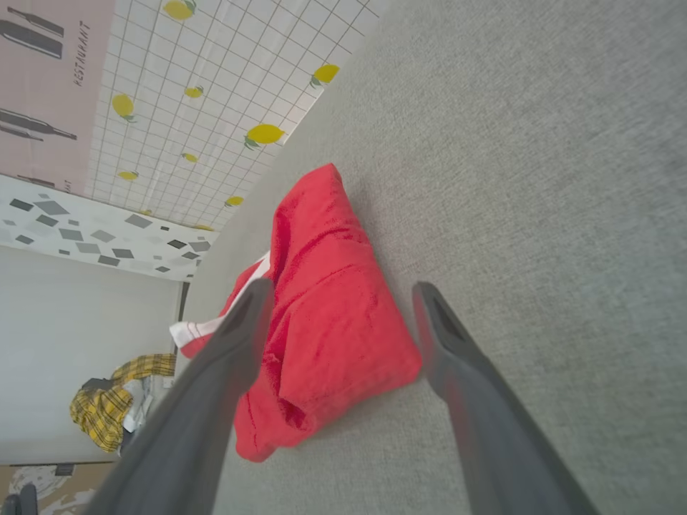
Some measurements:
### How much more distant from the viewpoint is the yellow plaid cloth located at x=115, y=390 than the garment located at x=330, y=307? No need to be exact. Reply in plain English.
by 119 cm

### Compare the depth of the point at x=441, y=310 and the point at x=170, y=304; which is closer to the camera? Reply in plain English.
I'd say the point at x=441, y=310.

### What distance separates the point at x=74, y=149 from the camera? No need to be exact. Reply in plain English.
The point at x=74, y=149 sits about 100 cm away.

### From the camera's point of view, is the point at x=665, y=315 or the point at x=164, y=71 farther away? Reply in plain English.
The point at x=164, y=71 is the farther one.

